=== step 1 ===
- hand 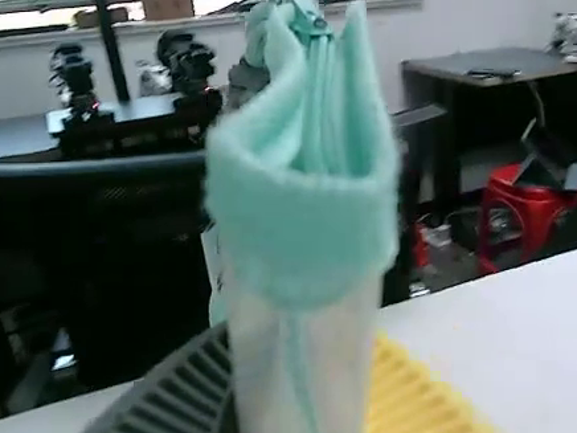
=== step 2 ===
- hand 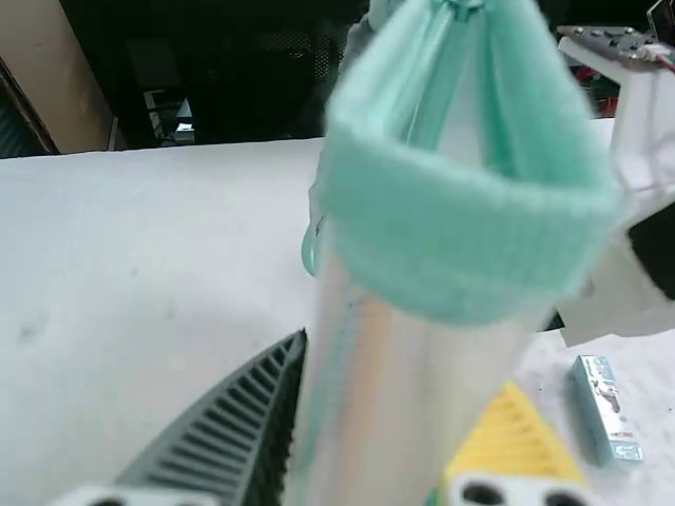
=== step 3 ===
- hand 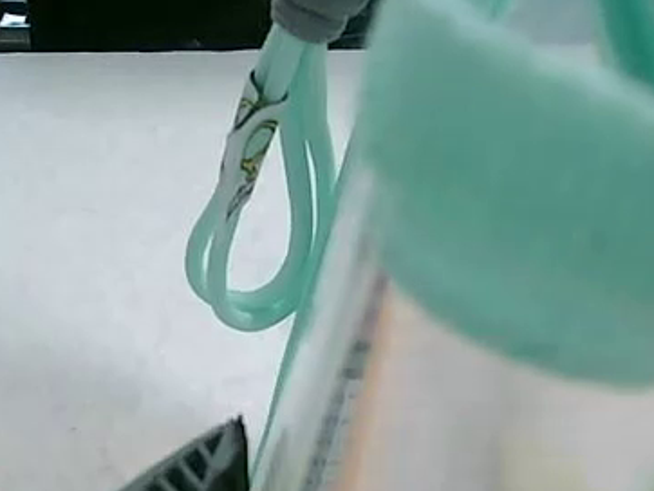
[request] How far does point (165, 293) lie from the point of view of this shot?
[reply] 0.32 m
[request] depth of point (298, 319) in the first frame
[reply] 0.08 m
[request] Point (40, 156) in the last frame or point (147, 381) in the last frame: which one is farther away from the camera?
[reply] point (40, 156) in the last frame
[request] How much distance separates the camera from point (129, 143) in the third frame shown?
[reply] 0.39 m
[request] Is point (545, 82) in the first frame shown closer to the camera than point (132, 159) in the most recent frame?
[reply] no
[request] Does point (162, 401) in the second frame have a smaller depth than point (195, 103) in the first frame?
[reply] yes
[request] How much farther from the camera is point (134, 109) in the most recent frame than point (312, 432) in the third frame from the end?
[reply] 0.31 m
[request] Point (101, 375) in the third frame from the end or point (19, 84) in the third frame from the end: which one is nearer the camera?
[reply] point (101, 375) in the third frame from the end
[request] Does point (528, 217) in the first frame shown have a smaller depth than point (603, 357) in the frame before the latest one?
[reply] no
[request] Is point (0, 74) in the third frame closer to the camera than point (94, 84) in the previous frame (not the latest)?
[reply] yes
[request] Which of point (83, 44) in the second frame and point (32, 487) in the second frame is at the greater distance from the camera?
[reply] point (83, 44) in the second frame
